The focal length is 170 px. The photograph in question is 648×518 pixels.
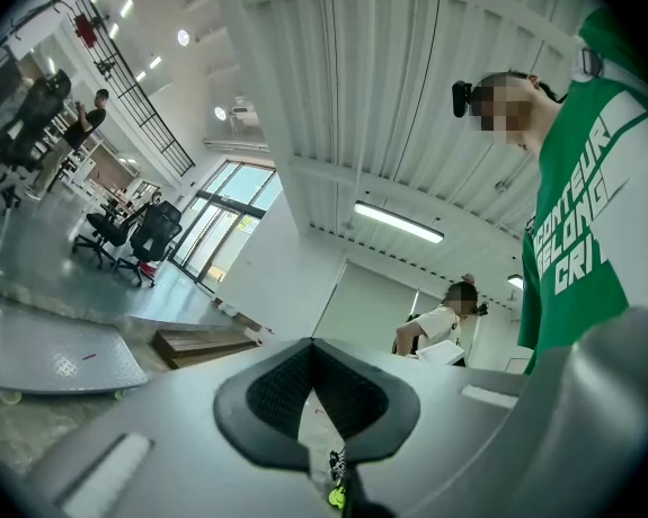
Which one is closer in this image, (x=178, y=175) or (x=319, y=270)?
(x=319, y=270)

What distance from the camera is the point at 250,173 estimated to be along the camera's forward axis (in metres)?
5.227

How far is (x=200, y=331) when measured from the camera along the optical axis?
1.795 meters

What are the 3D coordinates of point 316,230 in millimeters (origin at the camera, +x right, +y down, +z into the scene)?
(-178, -665, 3891)

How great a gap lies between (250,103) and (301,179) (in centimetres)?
370.2

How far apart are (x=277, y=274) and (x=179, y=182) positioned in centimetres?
572.3

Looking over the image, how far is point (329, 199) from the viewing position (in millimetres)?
2725

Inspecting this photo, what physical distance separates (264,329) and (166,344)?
6.787 feet

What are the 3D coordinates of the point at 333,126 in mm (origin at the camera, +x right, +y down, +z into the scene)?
(116, -1403, 1541)

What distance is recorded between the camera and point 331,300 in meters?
3.489

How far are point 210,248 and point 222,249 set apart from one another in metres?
0.461

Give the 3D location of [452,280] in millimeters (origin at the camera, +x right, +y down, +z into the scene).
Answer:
(2756, 474, 3219)

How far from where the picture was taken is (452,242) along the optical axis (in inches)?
89.20

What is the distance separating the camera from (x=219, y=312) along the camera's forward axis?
3.145 m

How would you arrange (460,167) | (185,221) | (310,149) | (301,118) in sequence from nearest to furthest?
(460,167), (301,118), (310,149), (185,221)

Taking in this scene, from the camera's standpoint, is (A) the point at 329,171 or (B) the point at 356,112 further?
(A) the point at 329,171

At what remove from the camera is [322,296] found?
11.245ft

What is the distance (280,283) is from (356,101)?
3.278m

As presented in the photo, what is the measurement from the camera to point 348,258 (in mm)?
3677

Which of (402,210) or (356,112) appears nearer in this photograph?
(356,112)

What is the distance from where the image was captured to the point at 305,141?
1.840 metres

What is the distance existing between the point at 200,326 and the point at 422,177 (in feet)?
10.519

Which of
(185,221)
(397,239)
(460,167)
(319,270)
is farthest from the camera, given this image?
(185,221)
